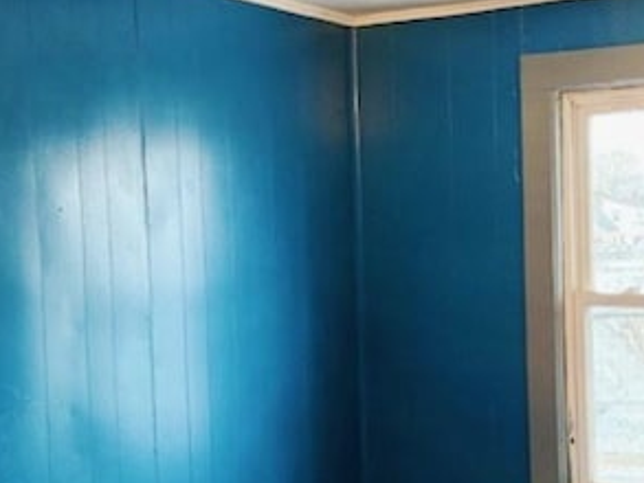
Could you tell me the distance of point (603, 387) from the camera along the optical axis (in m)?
3.67

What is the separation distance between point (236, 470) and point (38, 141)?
129 centimetres

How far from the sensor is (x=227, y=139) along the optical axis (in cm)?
341

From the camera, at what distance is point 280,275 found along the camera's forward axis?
144 inches

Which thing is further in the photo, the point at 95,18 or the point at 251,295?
the point at 251,295

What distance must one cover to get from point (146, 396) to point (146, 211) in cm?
53

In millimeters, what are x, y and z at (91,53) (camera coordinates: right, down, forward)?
(-625, -512, 2931)

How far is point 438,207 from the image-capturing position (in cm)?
388

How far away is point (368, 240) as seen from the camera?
4.06 metres

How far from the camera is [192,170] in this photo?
326 centimetres

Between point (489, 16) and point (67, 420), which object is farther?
point (489, 16)

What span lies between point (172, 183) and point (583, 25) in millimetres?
1508

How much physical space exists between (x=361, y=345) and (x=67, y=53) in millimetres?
1732

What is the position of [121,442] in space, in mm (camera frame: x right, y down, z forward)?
(-559, 566, 2998)

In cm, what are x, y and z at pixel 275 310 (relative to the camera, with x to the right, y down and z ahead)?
(-16, 24, 364)

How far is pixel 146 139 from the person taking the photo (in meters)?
3.09

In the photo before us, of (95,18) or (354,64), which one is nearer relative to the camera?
(95,18)

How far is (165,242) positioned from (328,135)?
0.99 m

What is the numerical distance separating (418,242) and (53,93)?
1.59 meters

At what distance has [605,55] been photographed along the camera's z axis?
351 centimetres

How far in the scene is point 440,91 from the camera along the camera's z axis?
12.7ft
